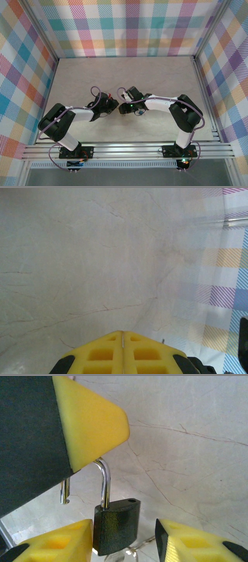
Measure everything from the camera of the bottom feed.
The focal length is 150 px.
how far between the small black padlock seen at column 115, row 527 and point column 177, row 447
About 2.6 inches
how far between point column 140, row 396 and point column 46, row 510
About 6.7 inches
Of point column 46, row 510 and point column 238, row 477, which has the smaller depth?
Point column 238, row 477
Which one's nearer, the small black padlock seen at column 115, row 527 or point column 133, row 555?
The small black padlock seen at column 115, row 527
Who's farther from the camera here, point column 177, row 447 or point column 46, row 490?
Point column 177, row 447
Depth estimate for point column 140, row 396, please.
About 4.6 inches
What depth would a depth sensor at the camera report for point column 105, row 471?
About 3.4 inches
